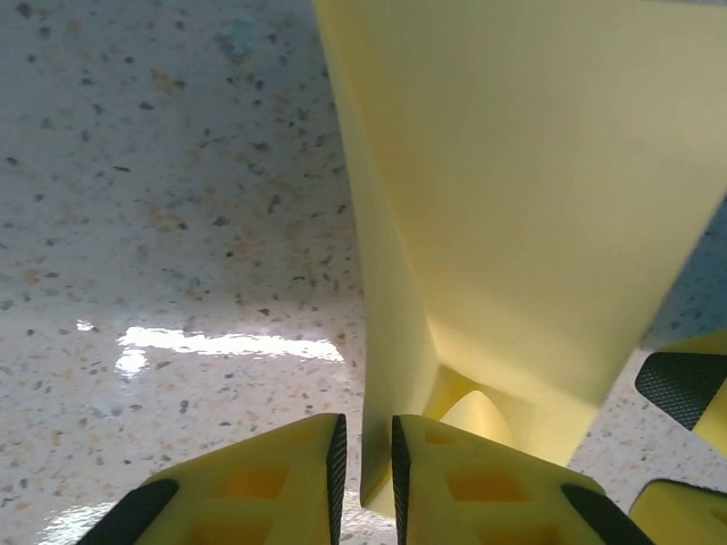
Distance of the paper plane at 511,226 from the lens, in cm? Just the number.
12.8
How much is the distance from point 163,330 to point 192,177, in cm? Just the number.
4.1
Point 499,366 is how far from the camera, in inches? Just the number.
5.6
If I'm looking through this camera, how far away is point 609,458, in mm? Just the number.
175
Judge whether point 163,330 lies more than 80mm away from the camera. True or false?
true
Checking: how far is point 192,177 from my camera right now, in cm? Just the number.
10.4
